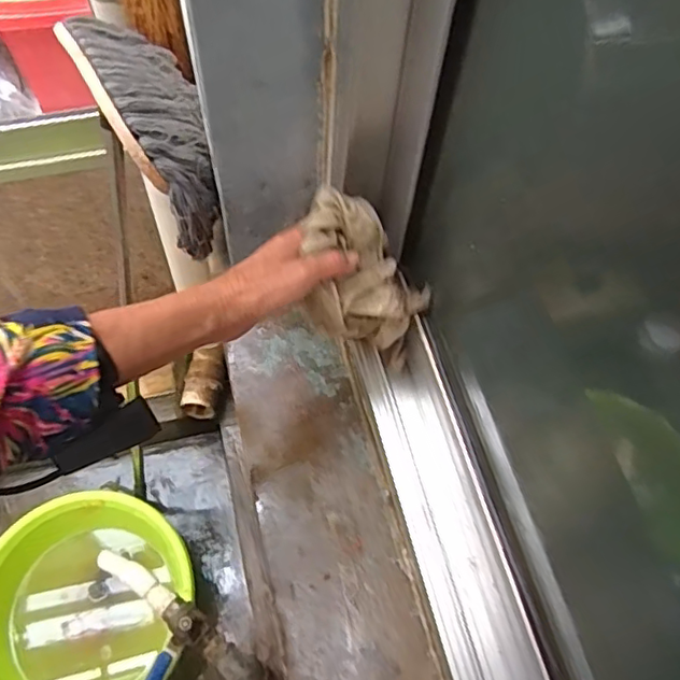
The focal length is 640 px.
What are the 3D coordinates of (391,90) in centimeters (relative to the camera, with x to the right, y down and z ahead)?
(3.8, -18.7, 47.8)

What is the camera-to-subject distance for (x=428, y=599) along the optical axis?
52.0cm

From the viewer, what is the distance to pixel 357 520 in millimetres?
559

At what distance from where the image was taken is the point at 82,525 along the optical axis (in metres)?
1.275

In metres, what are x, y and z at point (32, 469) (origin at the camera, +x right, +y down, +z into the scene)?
(-0.677, 0.285, 1.387)

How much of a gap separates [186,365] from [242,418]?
0.798m

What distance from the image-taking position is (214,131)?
1.680 feet

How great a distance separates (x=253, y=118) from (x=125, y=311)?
194 millimetres

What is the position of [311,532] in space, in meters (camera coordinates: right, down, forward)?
(-0.025, 0.166, 0.557)

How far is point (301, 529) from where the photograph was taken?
55.9 centimetres

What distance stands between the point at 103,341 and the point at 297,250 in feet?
0.510

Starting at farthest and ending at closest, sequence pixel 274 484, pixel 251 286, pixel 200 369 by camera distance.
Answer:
pixel 200 369
pixel 274 484
pixel 251 286

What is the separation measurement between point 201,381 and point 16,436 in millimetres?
958

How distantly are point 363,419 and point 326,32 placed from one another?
0.330m

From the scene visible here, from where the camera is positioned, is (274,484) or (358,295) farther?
(274,484)

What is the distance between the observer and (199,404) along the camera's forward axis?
1326 millimetres

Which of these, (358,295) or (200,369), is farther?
(200,369)

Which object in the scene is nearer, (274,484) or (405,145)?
(405,145)

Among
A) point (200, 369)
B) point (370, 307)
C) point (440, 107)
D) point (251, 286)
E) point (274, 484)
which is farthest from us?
point (200, 369)

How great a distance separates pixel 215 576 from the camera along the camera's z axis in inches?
52.61

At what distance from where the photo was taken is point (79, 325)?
0.388 m

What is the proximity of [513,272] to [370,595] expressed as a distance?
0.946 feet

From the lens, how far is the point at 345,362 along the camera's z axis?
24.84 inches
